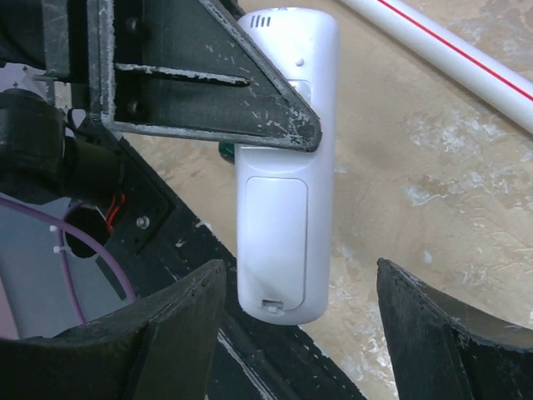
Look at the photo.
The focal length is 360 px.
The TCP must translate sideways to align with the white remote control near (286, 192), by 0.5 centimeters left.
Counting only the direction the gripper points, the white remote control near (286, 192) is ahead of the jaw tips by 2.7 centimeters.
